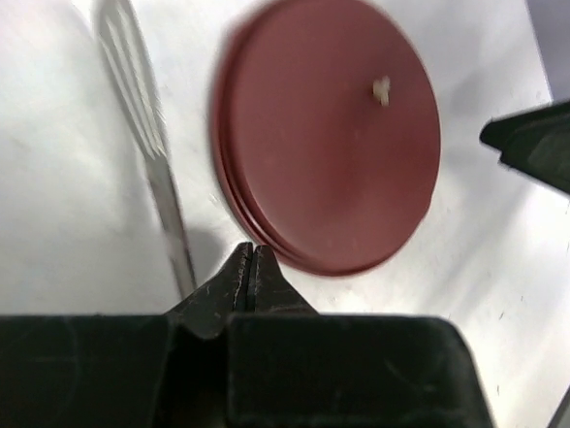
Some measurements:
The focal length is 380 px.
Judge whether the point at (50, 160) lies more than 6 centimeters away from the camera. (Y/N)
Y
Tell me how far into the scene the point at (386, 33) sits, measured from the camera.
19.4 centimeters
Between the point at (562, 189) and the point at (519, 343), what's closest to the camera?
The point at (562, 189)
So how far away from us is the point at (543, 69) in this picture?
30.2 centimeters
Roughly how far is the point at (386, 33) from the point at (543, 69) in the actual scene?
18.7 centimeters
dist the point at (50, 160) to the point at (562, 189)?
17.2 centimeters
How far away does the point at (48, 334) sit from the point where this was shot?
3.2 centimeters
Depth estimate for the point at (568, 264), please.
33.8 centimeters
